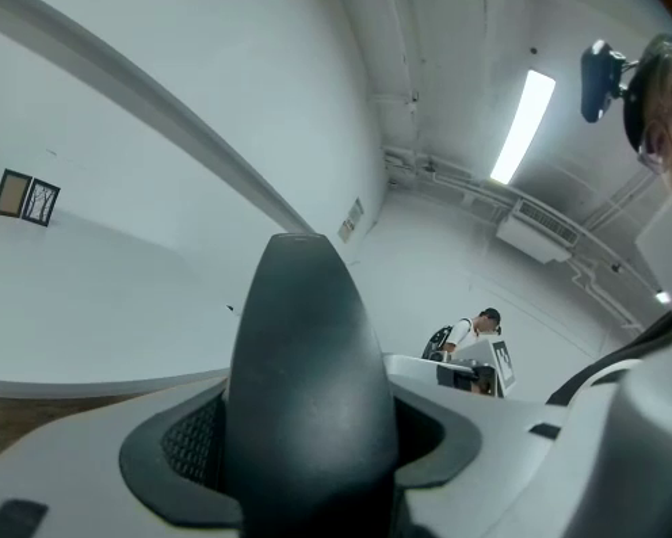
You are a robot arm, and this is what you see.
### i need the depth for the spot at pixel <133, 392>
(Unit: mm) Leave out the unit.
212

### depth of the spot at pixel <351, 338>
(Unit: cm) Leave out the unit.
9.3

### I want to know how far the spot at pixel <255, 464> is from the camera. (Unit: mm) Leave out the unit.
48

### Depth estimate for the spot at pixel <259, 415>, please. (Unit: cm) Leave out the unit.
6.1

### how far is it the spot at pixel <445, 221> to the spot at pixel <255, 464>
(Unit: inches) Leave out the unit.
132.6

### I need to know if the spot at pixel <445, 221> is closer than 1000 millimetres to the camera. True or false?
false

